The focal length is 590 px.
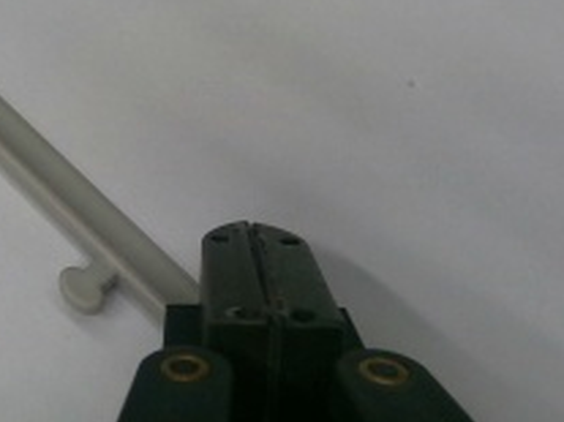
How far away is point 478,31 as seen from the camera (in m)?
0.142

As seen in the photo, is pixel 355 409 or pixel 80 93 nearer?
pixel 355 409

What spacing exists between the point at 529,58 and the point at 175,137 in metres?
0.080

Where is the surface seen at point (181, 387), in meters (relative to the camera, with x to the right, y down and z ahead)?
(-0.012, 0.021, 0.067)

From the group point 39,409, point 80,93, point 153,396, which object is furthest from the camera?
point 80,93

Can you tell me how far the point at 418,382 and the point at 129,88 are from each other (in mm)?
88

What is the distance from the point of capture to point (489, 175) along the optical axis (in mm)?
130

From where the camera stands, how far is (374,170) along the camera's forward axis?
5.03 inches

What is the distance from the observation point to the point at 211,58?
0.132 meters

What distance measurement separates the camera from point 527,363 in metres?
0.118

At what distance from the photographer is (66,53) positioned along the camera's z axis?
129 millimetres

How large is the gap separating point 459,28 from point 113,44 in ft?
0.255

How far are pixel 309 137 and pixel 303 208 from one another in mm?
16

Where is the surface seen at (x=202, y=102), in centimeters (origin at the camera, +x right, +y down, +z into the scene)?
(-1.7, -2.4, 12.8)

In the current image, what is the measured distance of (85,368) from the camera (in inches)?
4.24

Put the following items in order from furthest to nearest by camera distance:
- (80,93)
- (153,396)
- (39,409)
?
(80,93) → (39,409) → (153,396)

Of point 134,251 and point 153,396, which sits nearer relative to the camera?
point 153,396

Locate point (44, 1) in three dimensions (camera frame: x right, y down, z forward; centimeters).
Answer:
(-5.5, -4.9, 13.2)

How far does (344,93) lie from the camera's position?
0.133 meters

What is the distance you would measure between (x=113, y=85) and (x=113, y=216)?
0.031 meters

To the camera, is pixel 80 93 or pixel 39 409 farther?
pixel 80 93

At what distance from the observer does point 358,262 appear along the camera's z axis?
12.1 cm
